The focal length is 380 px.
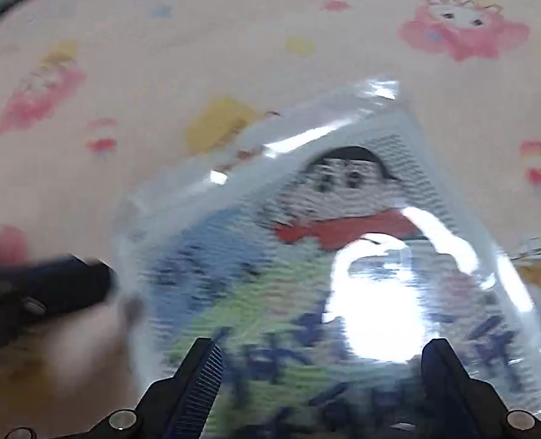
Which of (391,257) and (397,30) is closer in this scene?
(391,257)

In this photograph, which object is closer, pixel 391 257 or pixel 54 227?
pixel 391 257

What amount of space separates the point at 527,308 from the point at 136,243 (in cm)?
19.3

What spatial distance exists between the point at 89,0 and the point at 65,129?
201 mm

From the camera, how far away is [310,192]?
183 mm

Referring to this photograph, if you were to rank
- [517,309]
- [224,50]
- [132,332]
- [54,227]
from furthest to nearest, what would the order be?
[224,50], [54,227], [132,332], [517,309]

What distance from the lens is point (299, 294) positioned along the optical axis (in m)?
0.16

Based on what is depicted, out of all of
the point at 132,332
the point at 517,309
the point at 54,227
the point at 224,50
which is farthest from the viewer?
the point at 224,50

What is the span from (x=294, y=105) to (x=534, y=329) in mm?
168

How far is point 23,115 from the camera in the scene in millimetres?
248

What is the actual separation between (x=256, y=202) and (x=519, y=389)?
0.498 ft

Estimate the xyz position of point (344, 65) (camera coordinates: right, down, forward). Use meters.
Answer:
(0.041, -0.092, 0.210)

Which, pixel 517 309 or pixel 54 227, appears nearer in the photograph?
pixel 517 309

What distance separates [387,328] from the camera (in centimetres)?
14.9

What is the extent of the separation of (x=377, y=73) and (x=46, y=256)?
0.712 ft

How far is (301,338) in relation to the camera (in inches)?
6.08

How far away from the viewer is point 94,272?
134 millimetres

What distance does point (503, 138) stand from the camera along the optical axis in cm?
17.2

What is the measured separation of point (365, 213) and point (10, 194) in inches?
8.91

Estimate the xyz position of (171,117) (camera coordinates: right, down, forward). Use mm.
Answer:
(-59, -60, 217)

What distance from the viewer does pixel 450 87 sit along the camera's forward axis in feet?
0.62

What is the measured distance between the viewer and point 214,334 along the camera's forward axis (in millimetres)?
163

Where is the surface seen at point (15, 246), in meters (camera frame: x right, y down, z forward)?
(-0.160, 0.013, 0.200)
